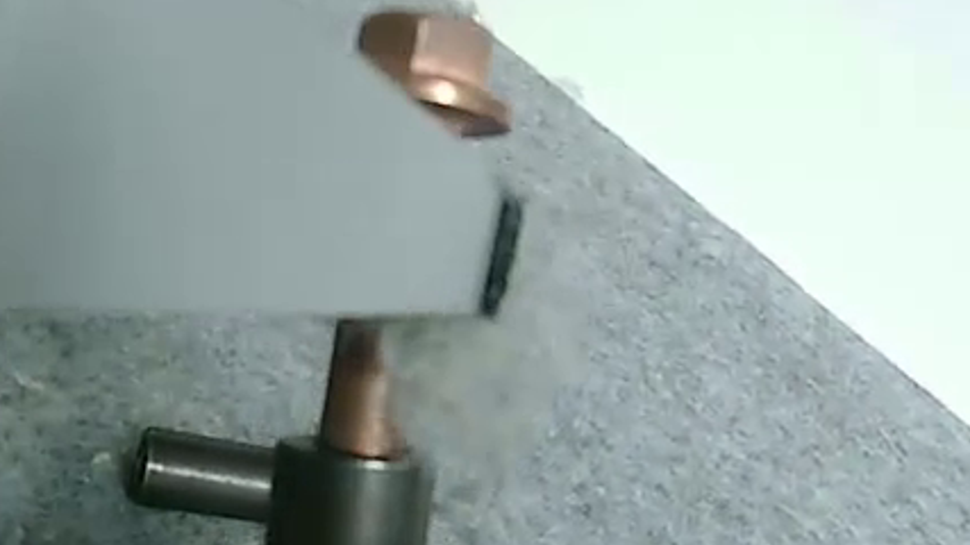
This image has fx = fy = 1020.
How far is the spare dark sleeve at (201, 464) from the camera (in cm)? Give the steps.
Actual size ≈ 1.6 cm
Endpoints: (194, 512), (205, 438)
Size in pixels = √((205 - 194)² + (512 - 438)²) = 75 px
Distance from the camera = focal length · actual size / size in pixels = 1020 · 1.6 / 75 = 21.8 cm
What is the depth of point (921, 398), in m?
0.417
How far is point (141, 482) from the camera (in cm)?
21.5
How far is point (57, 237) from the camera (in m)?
0.060
